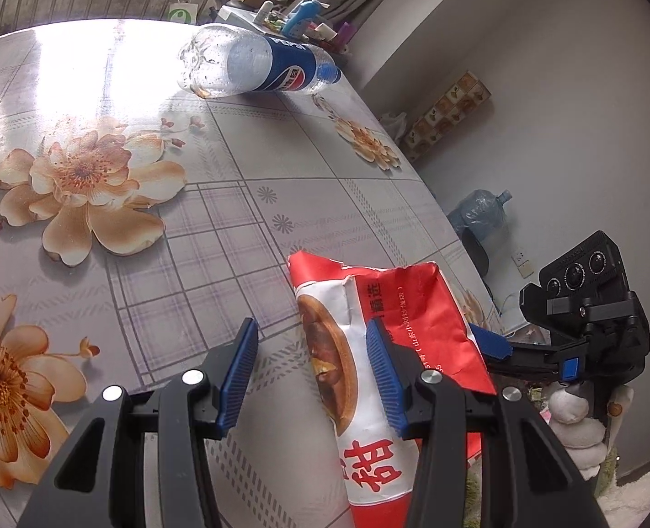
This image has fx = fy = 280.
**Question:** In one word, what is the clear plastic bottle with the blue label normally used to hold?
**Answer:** Drinks

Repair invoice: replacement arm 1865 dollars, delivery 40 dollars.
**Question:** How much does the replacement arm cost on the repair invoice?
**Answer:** The replacement arm costs 1865 dollars.

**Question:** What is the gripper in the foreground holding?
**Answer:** It isn't holding anything; its jaws are open.

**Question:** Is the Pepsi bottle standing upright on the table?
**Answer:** No, it's lying on its side.

**Question:** What's the camera depth reading for the empty Pepsi bottle at 261,63?
**Answer:** Around 19.5 centimetres.

**Question:** Depth check: is point 183,162 in front of point 520,315 from the camera's point of view?
**Answer:** Yes.

**Question:** what is distance of the flowered table at 129,221 to the camera
**Answer:** Around 11.9 centimetres.

